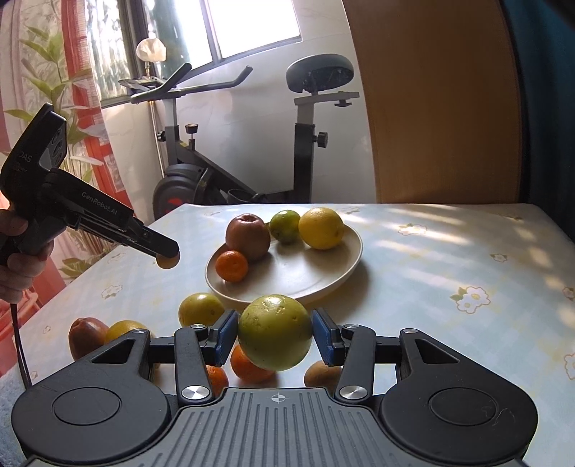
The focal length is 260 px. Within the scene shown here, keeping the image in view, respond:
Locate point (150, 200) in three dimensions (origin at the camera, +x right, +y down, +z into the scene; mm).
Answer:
(-681, -274, 1323)

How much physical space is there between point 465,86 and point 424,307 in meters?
0.393

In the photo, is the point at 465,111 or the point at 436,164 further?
the point at 436,164

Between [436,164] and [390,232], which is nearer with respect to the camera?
[390,232]

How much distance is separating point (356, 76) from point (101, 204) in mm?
988

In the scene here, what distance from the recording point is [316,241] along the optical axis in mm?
335

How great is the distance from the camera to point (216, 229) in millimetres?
507

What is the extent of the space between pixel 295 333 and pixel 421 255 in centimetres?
24.4

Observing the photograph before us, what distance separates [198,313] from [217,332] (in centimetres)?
15.1

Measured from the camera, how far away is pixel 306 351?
5.10 inches

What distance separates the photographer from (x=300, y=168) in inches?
33.80

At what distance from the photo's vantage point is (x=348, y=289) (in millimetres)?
279

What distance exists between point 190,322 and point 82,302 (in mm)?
289

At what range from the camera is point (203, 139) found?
50.16 inches

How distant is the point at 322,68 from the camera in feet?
1.917

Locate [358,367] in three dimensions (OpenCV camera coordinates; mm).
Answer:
(23, 33, 69)

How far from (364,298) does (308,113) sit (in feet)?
2.263

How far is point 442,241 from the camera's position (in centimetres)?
30.8

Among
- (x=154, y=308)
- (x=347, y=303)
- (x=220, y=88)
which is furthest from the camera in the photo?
(x=220, y=88)

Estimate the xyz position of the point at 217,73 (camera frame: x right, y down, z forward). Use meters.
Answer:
(-0.275, -0.844, 1.045)

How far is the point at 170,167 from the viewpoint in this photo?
3.511ft

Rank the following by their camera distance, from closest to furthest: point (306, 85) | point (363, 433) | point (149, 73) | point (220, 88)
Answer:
point (363, 433) → point (306, 85) → point (220, 88) → point (149, 73)

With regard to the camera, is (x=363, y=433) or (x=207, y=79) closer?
(x=363, y=433)
